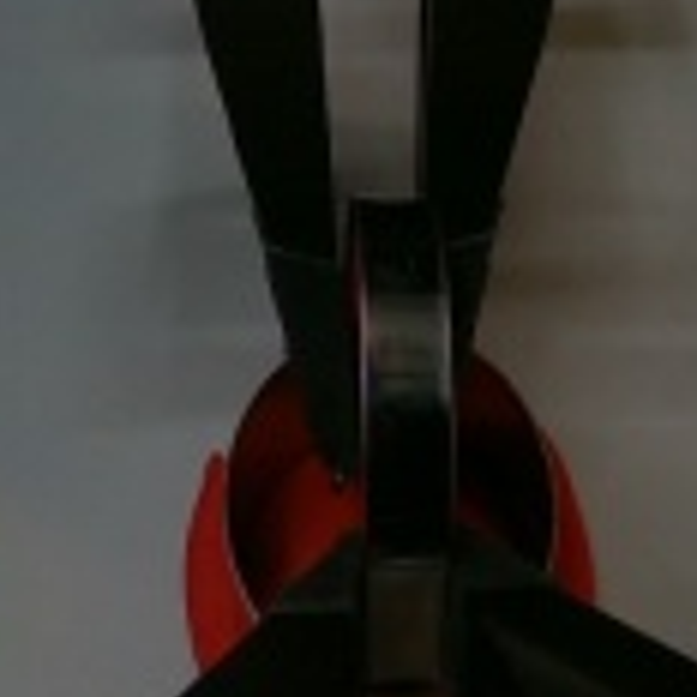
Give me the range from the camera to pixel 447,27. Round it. about 0.16 m
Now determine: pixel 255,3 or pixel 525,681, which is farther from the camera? pixel 255,3
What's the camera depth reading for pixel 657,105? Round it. about 0.24 m
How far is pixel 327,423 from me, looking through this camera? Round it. about 0.16 m
